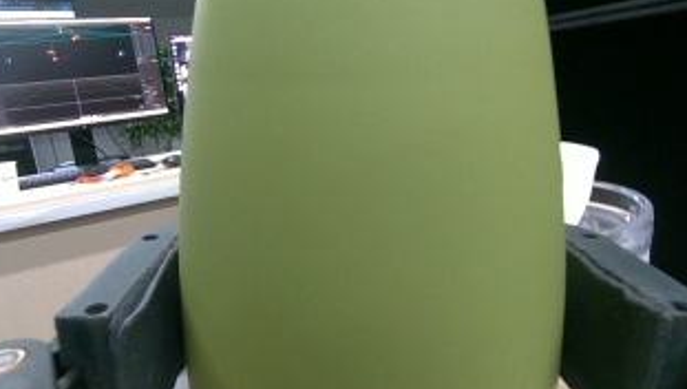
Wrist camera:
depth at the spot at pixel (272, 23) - 6.1 centimetres.
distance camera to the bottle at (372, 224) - 6.2 centimetres.
